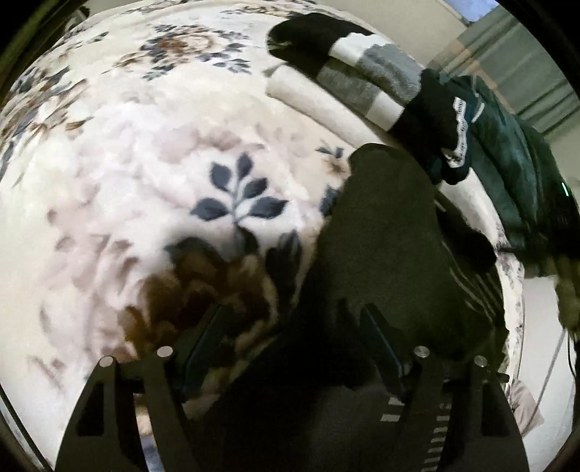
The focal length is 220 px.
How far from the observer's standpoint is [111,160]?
0.382 ft

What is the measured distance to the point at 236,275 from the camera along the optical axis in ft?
0.450

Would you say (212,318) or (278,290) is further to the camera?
(278,290)

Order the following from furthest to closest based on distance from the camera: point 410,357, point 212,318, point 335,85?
1. point 335,85
2. point 212,318
3. point 410,357

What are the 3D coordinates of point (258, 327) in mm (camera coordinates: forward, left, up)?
(133, 20, -51)

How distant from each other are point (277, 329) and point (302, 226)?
7.7 cm

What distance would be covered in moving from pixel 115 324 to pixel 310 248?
14.5cm

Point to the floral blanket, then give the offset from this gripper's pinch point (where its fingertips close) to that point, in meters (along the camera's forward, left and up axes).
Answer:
(144, 163), offset (-0.002, 0.107, 0.095)

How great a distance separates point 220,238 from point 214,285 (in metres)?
0.031

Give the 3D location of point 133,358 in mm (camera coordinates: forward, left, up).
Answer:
(95, 93, -66)

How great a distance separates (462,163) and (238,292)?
259 mm

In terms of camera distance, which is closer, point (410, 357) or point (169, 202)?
point (410, 357)

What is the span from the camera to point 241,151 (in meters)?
0.166

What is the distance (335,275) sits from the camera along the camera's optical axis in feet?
0.492

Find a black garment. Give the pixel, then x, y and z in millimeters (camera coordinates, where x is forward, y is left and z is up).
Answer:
(381,232), at (168, -72, 11)

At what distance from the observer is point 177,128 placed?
146mm

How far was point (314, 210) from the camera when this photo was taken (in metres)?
0.177

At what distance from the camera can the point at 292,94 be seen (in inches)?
7.91

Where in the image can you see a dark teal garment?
(508, 153)

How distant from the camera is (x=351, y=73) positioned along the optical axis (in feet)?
0.548
